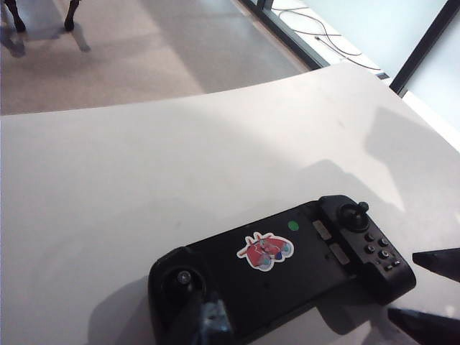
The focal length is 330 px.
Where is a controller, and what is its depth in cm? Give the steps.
Position in the image: (226, 287)
Edges: (261, 219), (289, 319)
Apparent span = √((289 − 261)² + (319 − 219)²) = 104 px
Physical span ≈ 8.3 cm
Distance from the camera = focal length × physical span ÷ apparent span = 330 × 8.3 ÷ 104 = 26.3 cm
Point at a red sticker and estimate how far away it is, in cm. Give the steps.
Position in the image: (266, 249)
Edges: (245, 239), (283, 261)
Apparent span = √((283 − 245)² + (261 − 239)²) = 44 px
Physical span ≈ 3.6 cm
Distance from the camera = focal length × physical span ÷ apparent span = 330 × 3.6 ÷ 44 = 27.0 cm
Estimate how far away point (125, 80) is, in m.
1.498
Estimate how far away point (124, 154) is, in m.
0.341
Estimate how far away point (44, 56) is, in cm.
147.7
